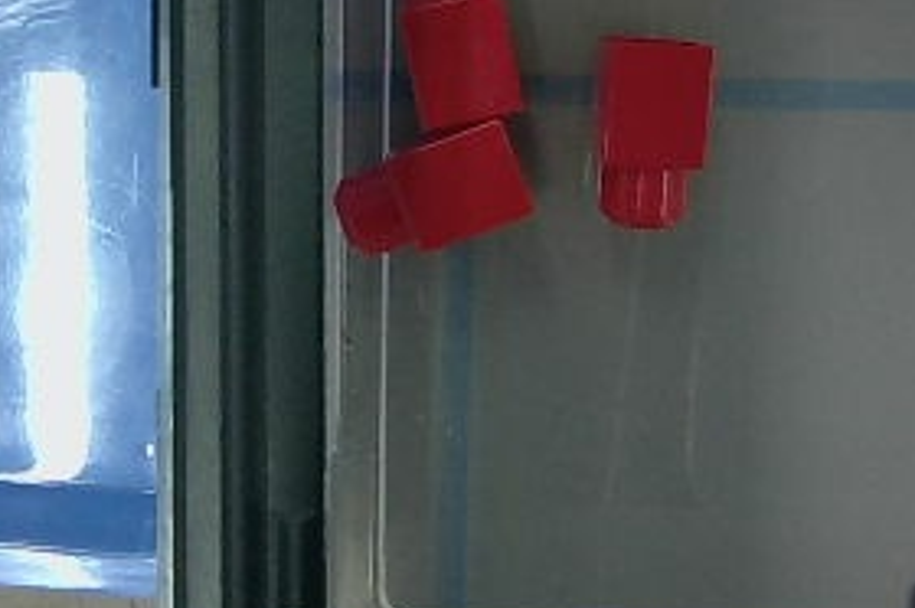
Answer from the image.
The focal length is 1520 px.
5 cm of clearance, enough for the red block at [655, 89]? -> Yes.
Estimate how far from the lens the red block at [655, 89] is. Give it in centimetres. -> Roughly 45.1 cm.
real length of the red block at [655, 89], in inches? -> Roughly 2.2 in.
